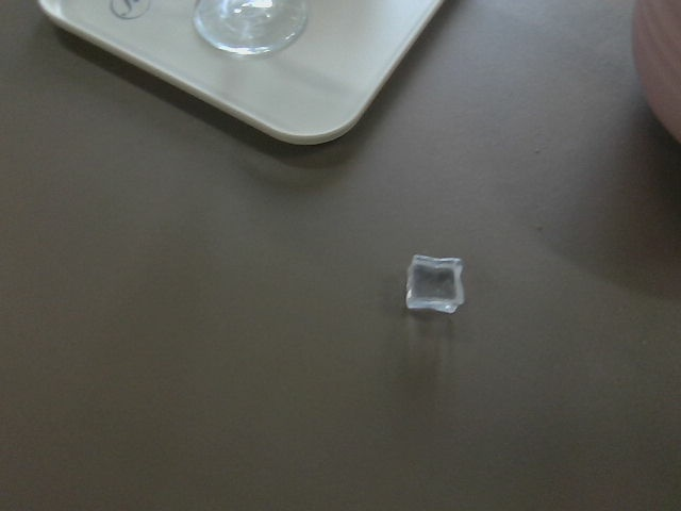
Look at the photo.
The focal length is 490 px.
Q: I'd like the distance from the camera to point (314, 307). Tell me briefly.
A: About 9.6 inches from the camera.
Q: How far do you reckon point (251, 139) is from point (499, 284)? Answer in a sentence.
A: That's roughly 6.3 inches.
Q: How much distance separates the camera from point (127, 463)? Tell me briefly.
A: Around 8.1 inches.
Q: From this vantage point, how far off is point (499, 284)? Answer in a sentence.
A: It's roughly 9.8 inches from the lens.
